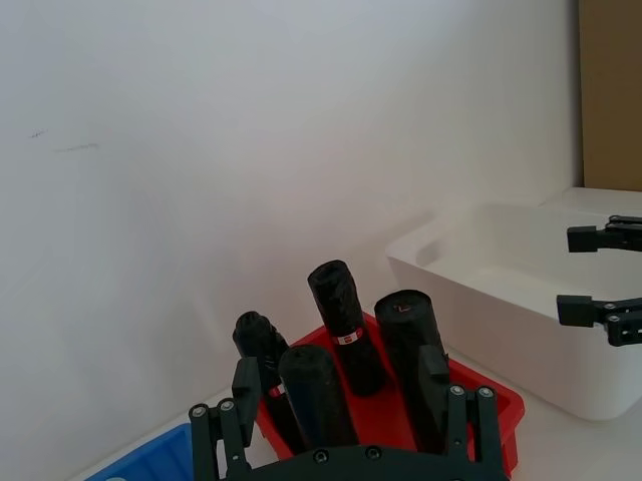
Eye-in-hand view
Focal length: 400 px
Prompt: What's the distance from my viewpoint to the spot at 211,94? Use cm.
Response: approx. 46.4cm

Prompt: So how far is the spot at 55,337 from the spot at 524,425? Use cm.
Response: approx. 48.2cm

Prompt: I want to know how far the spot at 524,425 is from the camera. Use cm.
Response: approx. 36.2cm

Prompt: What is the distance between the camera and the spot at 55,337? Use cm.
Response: approx. 42.1cm

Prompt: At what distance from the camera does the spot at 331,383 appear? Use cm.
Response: approx. 27.5cm

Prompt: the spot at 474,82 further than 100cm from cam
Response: no

